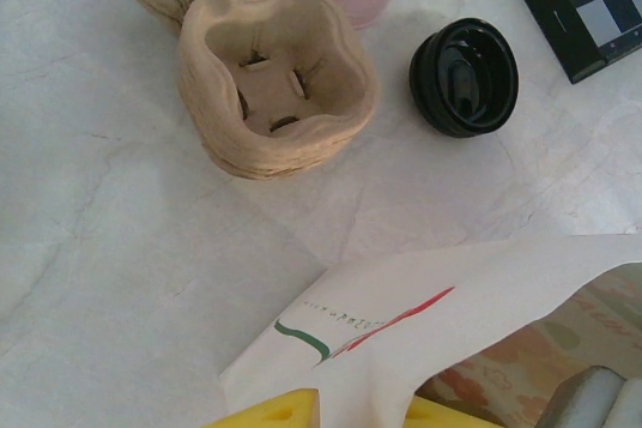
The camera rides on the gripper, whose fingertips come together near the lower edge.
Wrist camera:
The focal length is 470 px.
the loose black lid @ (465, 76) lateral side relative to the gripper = Right
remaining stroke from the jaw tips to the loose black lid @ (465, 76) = 338 millimeters
